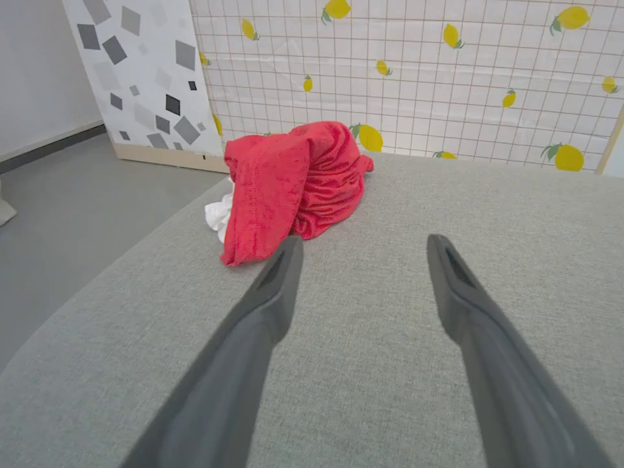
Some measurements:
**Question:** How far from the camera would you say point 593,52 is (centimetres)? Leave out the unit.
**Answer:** 65.7

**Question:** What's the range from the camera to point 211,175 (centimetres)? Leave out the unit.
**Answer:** 130.1

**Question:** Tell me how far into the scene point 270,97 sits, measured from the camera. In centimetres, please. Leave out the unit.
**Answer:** 103.9

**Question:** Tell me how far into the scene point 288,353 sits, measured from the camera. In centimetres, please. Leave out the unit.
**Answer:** 22.5

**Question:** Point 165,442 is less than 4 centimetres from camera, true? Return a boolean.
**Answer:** false

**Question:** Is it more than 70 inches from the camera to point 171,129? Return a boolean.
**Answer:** false

